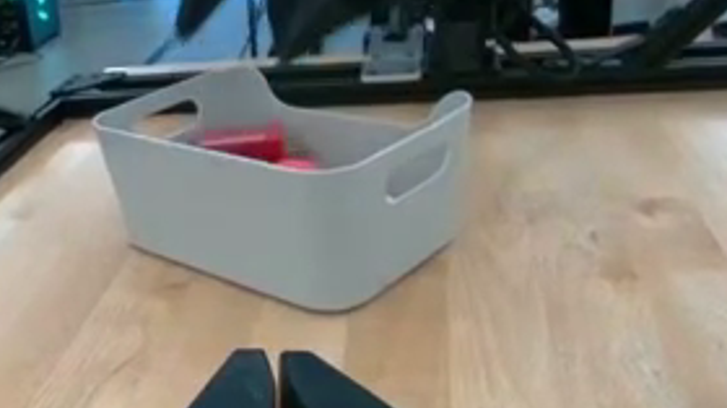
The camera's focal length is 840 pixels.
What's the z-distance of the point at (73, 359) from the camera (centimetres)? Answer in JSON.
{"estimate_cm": 40.4}
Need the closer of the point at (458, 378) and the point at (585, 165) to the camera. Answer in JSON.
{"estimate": "point at (458, 378)"}
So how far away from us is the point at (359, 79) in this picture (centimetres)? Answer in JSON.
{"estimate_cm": 76.7}
